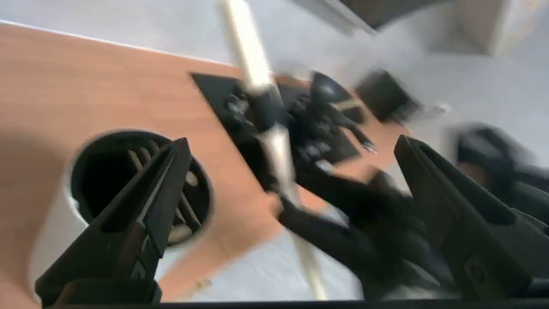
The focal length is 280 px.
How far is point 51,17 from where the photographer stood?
55.5 centimetres

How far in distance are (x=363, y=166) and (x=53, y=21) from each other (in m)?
1.077

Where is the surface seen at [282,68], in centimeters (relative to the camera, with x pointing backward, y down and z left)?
(-120.9, -38.8, -4.2)

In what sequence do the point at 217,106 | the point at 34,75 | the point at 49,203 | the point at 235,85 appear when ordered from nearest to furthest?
1. the point at 49,203
2. the point at 34,75
3. the point at 217,106
4. the point at 235,85

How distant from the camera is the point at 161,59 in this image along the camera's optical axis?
73.8 centimetres

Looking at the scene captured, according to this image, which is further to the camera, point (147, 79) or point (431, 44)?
point (431, 44)

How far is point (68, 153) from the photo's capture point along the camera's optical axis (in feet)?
1.390

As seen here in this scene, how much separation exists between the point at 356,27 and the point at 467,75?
1041mm

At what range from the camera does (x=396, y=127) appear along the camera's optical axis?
194.3 centimetres

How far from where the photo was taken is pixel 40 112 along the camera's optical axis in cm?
43.4

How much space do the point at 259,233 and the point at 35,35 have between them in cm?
58.0

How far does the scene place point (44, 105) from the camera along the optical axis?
17.52 inches

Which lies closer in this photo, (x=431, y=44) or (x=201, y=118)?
(x=201, y=118)

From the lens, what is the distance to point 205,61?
89.0 centimetres

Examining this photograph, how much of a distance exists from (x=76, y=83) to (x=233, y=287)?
116.0 centimetres

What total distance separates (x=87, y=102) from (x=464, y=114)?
86.00 inches

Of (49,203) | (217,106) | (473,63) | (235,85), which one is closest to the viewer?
(49,203)

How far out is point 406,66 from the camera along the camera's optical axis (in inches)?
78.87

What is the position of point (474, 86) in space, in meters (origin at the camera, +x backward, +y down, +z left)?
(-1.760, -0.456, -1.304)

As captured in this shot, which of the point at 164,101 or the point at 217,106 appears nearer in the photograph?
the point at 164,101

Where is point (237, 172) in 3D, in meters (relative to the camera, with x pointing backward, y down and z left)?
(-0.663, 0.036, 0.085)

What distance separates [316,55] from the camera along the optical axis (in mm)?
1277

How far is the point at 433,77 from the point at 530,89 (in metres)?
0.599
